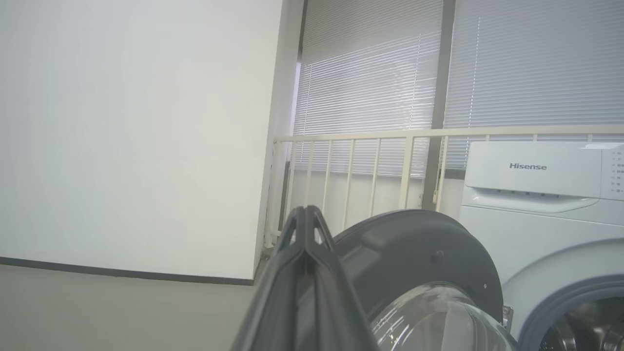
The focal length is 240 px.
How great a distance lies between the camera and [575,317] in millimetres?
347

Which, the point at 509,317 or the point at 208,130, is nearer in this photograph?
the point at 509,317

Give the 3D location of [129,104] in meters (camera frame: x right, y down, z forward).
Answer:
(-0.977, -0.346, 1.227)

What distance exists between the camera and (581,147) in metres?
0.35

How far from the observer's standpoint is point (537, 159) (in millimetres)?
385

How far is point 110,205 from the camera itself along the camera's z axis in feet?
4.00

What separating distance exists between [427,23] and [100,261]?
2227 millimetres

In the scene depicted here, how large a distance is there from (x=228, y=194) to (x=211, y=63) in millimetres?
743

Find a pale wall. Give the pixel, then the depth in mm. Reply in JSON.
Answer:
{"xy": [131, 131], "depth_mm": 1236}

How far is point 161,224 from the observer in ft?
4.14

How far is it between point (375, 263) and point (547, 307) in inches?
15.50

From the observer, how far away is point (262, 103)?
1381 millimetres

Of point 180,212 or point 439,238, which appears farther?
point 180,212

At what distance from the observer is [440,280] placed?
0.24m

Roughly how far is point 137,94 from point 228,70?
0.50 m

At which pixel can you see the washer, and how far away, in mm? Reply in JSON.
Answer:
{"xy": [536, 219], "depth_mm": 377}

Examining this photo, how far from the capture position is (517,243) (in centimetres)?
38.8

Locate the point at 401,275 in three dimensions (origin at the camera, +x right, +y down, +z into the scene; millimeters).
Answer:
(81, 98, 220)

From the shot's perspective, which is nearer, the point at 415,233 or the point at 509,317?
the point at 415,233
